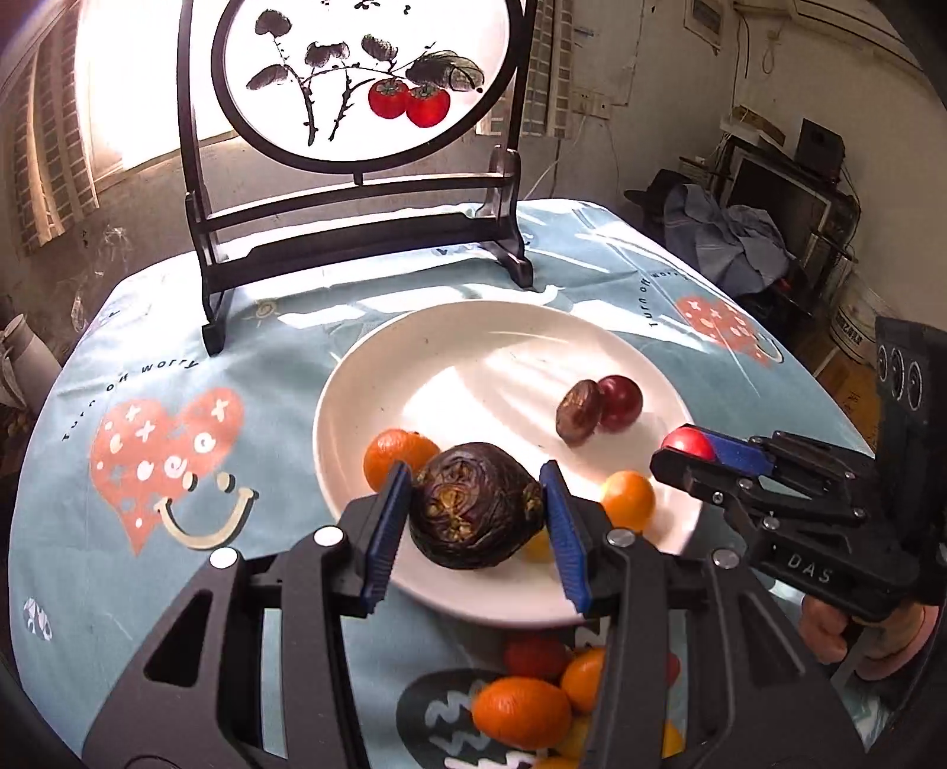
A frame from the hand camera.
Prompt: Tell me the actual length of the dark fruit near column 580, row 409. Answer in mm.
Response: 43 millimeters

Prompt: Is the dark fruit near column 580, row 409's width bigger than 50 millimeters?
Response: no

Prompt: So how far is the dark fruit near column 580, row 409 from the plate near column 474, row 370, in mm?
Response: 96 millimeters

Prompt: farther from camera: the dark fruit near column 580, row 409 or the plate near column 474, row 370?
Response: the plate

